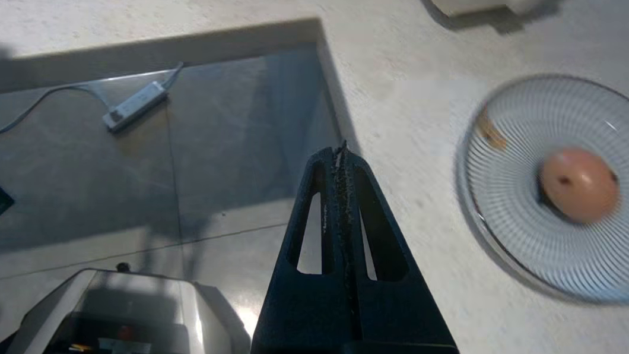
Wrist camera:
[request] Along the viewing direction, how far away is point (209, 28)?
[reply] 352 mm
[request] From where this photo was taken, how far away is the power strip @ (134, 104)?
[reply] 1235 mm
[request] Kindly provide the distance between the power strip @ (134, 104) and the egg @ (578, 184).
[reply] 1255 mm
[request] Guess how far point (48, 111) is from the lens.
[reply] 1234 mm
[request] Tell me the distance between the camera and the striped plate @ (517, 215).
[reply] 306 mm
